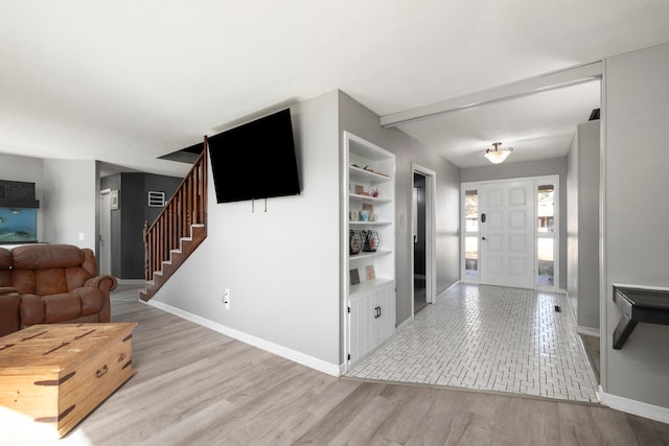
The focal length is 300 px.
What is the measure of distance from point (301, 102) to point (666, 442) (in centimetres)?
335

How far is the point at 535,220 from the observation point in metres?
5.42

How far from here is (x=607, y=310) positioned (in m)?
2.03

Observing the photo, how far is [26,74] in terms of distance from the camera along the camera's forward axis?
2244 mm

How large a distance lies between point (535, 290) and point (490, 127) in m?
3.45

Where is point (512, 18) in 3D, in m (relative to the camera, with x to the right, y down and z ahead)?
(0.98, -1.13, 1.65)

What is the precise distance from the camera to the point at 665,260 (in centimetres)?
187

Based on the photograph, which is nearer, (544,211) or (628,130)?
(628,130)

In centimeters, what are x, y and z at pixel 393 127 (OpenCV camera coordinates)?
(67, -108, 342)

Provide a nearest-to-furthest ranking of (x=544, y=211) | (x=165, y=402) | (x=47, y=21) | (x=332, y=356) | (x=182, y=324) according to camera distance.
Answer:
(x=47, y=21) < (x=165, y=402) < (x=332, y=356) < (x=182, y=324) < (x=544, y=211)

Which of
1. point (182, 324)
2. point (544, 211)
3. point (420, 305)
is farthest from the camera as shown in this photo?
point (544, 211)

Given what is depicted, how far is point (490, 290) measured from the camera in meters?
5.41

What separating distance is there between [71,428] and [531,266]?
6.33 metres

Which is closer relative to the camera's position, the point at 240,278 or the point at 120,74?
the point at 120,74

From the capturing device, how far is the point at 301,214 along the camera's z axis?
275 cm

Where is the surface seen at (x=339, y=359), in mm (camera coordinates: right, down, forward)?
(39, 1132, 2480)

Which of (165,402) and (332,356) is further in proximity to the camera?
(332,356)

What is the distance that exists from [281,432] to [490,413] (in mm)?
1335

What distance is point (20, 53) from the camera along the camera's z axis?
198cm

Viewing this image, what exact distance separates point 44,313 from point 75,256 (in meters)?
0.89

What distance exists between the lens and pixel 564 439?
1.70m

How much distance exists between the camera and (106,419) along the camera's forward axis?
6.24 ft

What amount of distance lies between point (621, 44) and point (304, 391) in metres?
3.14
